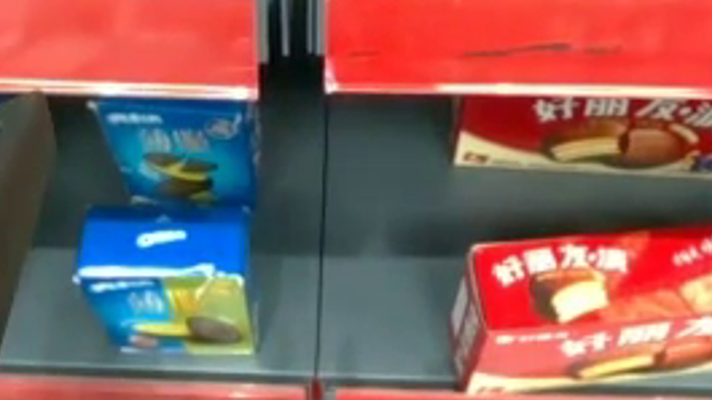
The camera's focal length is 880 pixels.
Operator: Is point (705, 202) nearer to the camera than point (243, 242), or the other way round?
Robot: point (243, 242)
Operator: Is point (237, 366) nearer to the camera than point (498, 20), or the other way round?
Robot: point (498, 20)
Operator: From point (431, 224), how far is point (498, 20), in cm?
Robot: 41.5 centimeters
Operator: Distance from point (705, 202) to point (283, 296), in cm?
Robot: 32.9 centimeters
